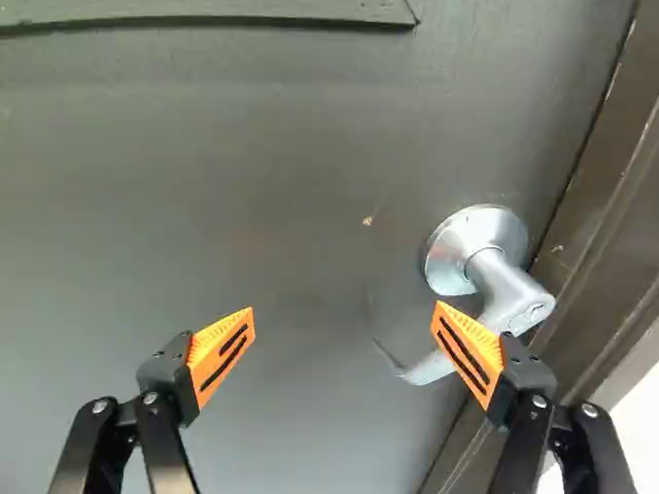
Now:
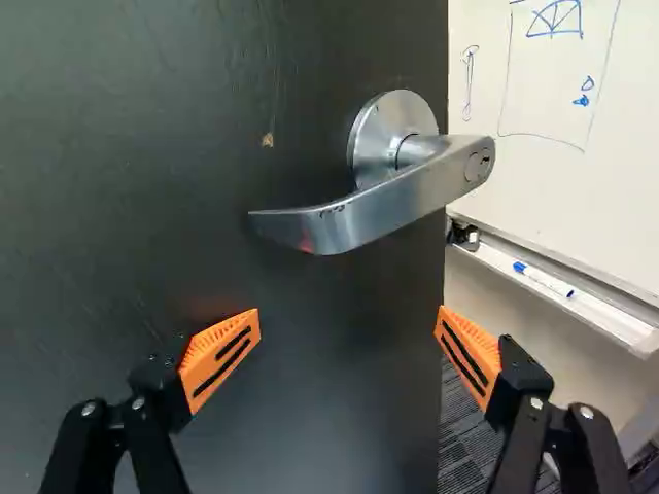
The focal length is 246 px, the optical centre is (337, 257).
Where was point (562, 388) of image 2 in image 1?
hidden
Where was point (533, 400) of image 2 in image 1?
on the gripper
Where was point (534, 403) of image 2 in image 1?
on the gripper
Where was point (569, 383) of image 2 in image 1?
hidden
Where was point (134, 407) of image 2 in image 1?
on the gripper
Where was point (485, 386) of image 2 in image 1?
on the gripper
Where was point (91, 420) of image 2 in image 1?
on the gripper
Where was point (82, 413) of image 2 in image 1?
on the gripper
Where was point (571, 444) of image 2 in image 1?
on the gripper
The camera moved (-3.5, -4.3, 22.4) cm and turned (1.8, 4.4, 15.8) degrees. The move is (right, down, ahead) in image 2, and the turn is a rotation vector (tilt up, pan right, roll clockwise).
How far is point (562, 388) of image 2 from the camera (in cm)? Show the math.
Match in image 1: hidden, so can't triangulate
Depth: about 70.3 cm
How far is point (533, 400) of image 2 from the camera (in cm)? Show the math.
Match in image 1: it moves with the camera, so can't triangulate
Depth: about 10.5 cm
